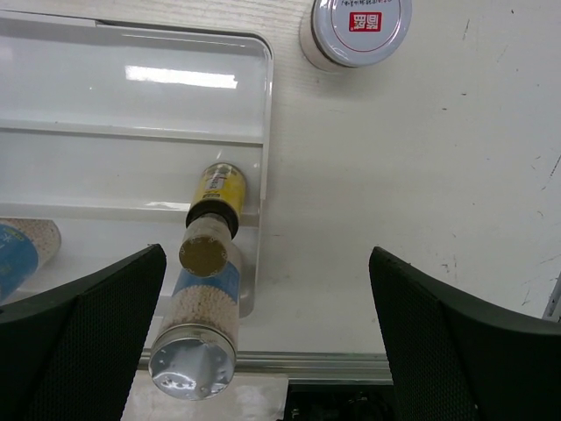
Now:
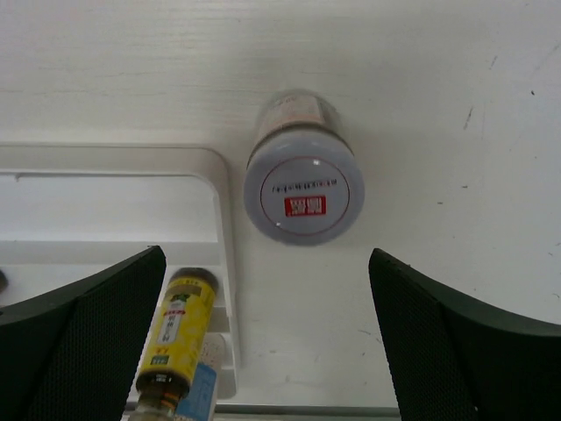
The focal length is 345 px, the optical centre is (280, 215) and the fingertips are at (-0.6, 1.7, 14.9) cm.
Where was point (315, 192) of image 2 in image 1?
[374, 8]
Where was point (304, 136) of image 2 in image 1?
out of view
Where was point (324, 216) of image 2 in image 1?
[378, 33]
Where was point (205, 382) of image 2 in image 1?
[232, 273]
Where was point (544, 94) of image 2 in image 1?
[521, 13]
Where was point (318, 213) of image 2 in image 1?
[374, 30]
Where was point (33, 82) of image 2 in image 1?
out of view
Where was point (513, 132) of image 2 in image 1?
[499, 46]
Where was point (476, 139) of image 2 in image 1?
[472, 51]
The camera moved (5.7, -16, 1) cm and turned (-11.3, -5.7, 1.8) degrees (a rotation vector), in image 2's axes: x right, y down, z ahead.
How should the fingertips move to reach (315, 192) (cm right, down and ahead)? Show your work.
In image 1: (374, 8)
Lens distortion: small
With the camera's turn undone = (374, 8) rotated by (11.3, 5.7, -1.8) degrees = (422, -113)
Shift in y = -113 - 192 = -305 px
Pixels from centre = -113 - 215 = -328 px
Depth = (focal length * move down - pixels from centre * move ahead) / shift = (345 * (-16) - (-328) * 1) / (-305) = (-5520 - (-328)) / (-305) = -5192 / (-305) = 17.0 cm
Right of the camera = (x - centre x) * depth / focal length = (315 - 280) * 17.0 / 345 = 1.7 cm
Down from the camera = (y - centre y) * depth / focal length = (192 - 215) * 17.0 / 345 = -1.1 cm
From the fingertips = (right, down, depth) - fingertips = (1.7, -1.1, 17.0) - (-0.6, 1.7, 14.9) = (2.3, -2.8, 2.1) cm
Between the fingers? no
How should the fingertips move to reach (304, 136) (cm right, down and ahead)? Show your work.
In image 1: out of view, so can't triangulate
Estimated depth ≈ 15.7 cm
Right of the camera = (x - centre x) * depth / focal length = (304 - 280) * 15.7 / 345 = 1.1 cm
Down from the camera = (y - centre y) * depth / focal length = (136 - 215) * 15.7 / 345 = -3.6 cm
From the fingertips = (right, down, depth) - fingertips = (1.1, -3.6, 15.7) - (-0.6, 1.7, 14.9) = (1.7, -5.3, 0.8) cm
Between the fingers? no
